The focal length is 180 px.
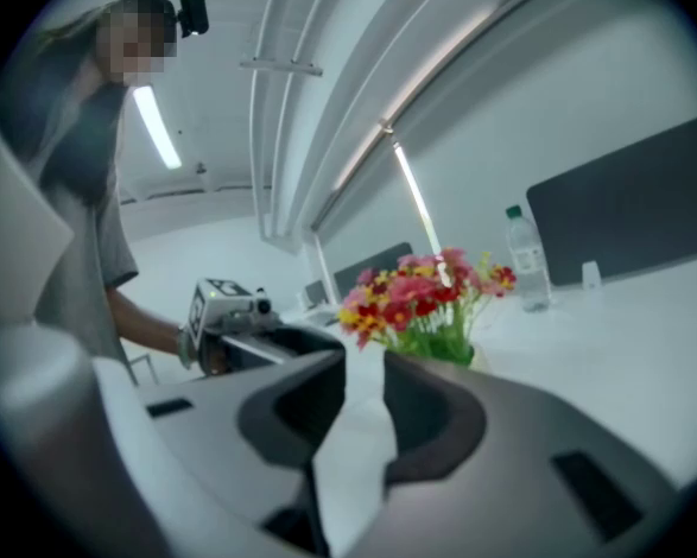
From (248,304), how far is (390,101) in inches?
44.93

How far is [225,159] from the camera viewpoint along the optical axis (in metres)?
2.118

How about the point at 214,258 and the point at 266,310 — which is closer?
the point at 266,310

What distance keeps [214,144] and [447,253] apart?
3.117 meters

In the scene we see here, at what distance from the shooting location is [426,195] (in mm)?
791

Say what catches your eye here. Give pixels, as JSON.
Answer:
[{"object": "flowers", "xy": [426, 295]}]

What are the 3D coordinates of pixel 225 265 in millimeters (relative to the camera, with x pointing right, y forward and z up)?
(-2009, 2621, 198)

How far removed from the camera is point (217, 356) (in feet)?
0.559

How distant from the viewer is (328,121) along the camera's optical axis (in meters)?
0.950

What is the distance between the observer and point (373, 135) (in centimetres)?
94.0

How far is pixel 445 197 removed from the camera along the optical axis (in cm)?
70.4

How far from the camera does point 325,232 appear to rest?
216.6 centimetres

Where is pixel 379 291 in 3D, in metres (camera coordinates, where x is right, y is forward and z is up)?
(0.026, 0.152, -0.011)

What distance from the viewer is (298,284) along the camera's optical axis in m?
2.973

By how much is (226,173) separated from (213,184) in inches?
14.75

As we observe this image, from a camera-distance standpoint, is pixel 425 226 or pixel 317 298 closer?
pixel 425 226

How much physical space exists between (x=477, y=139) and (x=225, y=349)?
934mm
